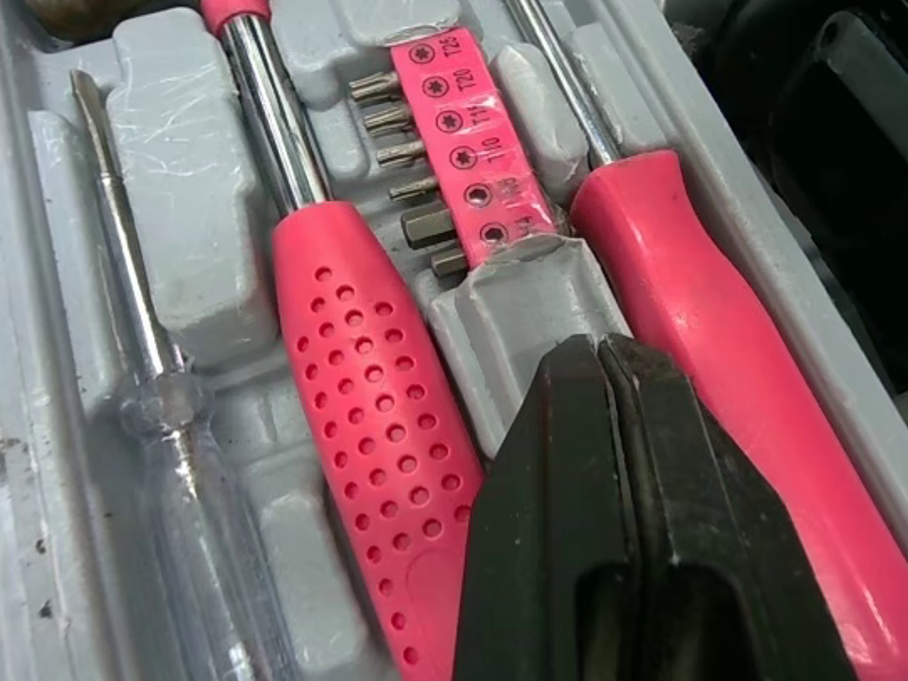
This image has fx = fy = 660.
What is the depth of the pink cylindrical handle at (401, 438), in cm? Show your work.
Actual size ~ 2.3 cm
Edge pixels: (322, 468), (459, 418)
Size in the image = sqrt((459 - 322)**2 + (468 - 418)**2) = 146 px
Distance from the camera = focal length * actual size / size in the image = 660 * 2.3 / 146 = 10.4 cm
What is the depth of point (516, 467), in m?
0.068
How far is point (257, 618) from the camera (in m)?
0.092
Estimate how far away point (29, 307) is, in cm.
9.5
